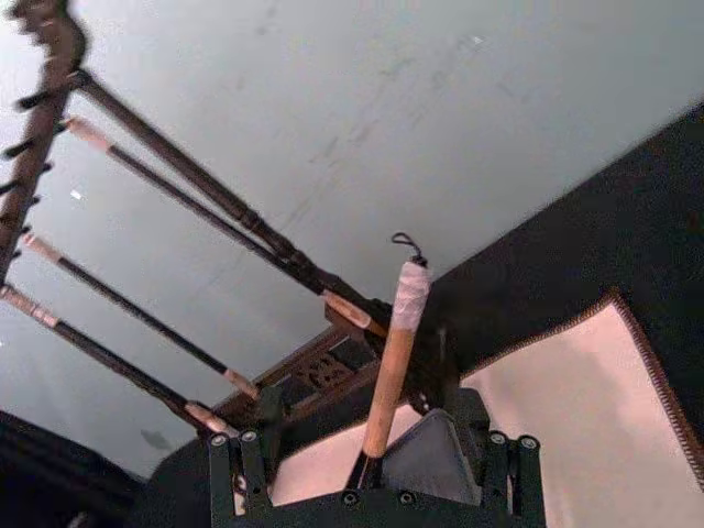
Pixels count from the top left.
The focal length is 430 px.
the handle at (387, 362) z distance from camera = 9 in
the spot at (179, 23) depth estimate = 14 in
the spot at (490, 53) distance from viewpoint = 13 in
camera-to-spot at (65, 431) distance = 35 in
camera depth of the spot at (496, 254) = 16 in
